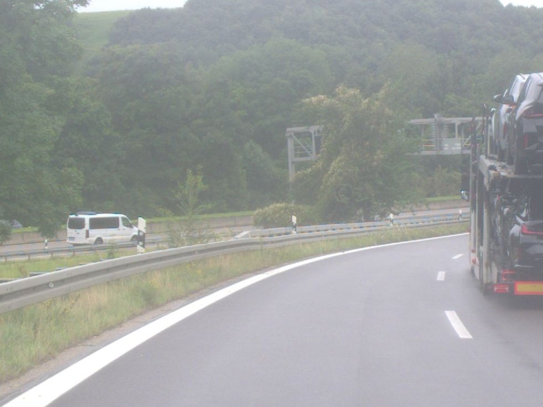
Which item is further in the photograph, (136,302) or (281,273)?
(281,273)

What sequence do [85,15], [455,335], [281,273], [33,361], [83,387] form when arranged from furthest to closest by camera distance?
[85,15]
[281,273]
[455,335]
[33,361]
[83,387]

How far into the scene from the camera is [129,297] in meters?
26.0

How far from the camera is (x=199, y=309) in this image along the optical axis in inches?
1096

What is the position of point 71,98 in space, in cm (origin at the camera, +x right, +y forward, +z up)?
(-607, 5759, 317)

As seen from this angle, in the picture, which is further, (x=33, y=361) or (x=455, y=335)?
(x=455, y=335)

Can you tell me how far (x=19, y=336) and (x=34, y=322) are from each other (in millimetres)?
1829

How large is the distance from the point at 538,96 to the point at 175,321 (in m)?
10.7

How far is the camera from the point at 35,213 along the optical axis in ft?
178

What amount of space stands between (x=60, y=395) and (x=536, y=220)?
13.9m

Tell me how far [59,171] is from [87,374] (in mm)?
38979

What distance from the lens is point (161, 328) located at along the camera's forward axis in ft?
77.4

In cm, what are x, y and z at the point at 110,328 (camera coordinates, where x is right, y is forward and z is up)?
(-185, 2181, -143)

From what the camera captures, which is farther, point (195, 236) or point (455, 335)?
point (195, 236)

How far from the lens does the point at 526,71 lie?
108ft

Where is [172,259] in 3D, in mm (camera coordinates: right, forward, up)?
(-1660, 31771, -940)

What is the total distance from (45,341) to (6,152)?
106 ft

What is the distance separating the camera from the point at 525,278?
93.1 ft

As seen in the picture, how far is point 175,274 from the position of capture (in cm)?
3156

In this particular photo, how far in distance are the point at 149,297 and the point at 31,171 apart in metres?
25.5

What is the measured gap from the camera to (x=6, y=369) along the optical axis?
16.2m

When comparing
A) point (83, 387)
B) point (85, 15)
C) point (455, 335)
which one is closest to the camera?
point (83, 387)

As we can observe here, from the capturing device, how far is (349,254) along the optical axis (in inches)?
2386
